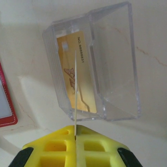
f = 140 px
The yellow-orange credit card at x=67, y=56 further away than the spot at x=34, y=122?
no
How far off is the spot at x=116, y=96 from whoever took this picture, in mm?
192 millimetres
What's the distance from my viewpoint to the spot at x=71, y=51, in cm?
13.9 centimetres
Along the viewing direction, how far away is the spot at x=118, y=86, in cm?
18.9 centimetres
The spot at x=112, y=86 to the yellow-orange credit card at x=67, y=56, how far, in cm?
7.7 centimetres
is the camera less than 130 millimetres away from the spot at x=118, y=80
no
